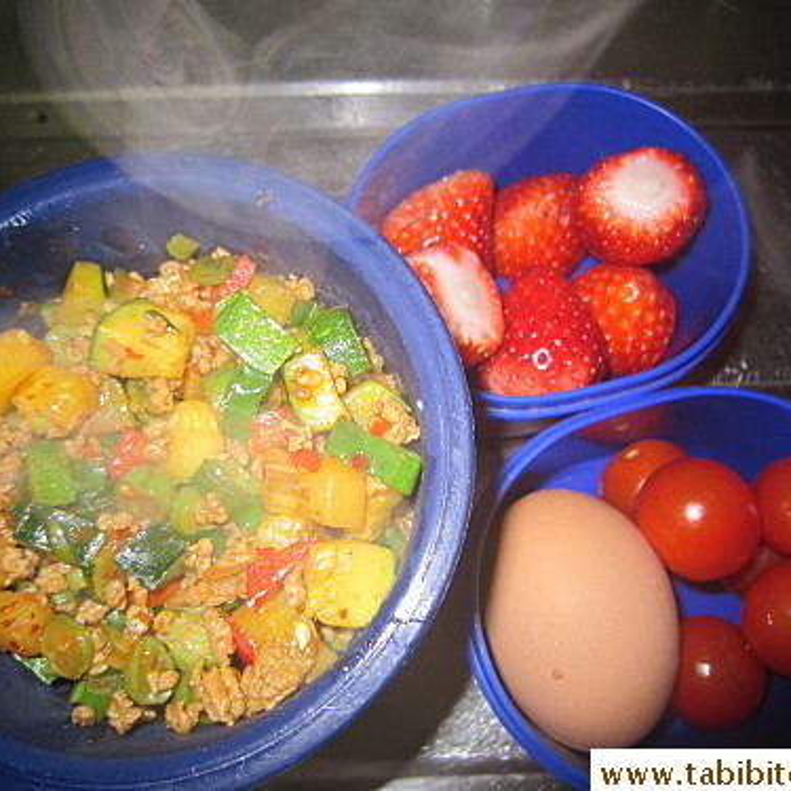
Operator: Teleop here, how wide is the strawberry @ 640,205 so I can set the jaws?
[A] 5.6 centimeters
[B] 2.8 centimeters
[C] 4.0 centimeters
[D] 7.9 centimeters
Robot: [B]
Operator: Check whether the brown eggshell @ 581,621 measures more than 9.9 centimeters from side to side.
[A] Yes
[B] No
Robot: [B]
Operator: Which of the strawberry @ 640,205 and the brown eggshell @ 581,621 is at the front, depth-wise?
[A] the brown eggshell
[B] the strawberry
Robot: [A]
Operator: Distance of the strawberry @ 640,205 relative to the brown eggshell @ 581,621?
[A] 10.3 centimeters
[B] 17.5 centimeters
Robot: [A]
